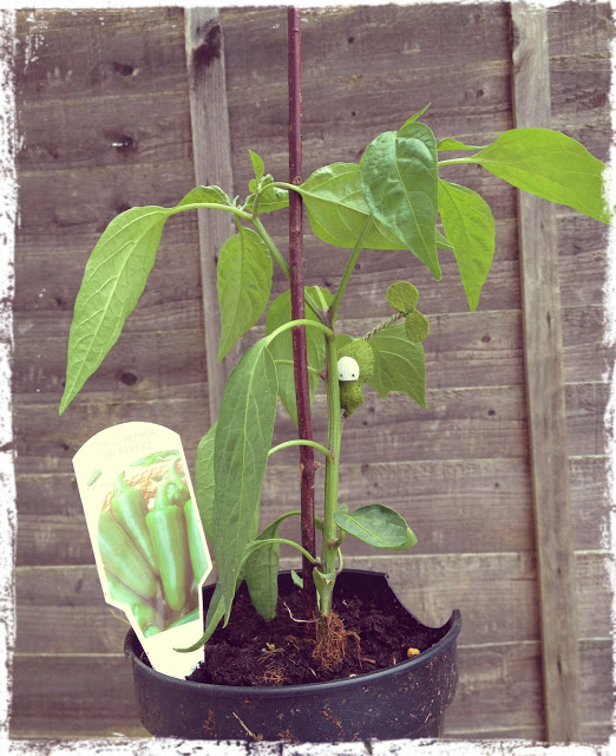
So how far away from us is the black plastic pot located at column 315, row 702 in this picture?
~471 millimeters
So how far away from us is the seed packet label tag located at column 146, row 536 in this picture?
~526 millimeters
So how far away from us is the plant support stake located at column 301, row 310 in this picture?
~514 millimeters
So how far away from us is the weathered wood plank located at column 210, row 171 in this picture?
~1031 millimeters
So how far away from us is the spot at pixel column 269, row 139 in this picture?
~1029 millimeters
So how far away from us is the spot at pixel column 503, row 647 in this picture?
~1052 millimeters
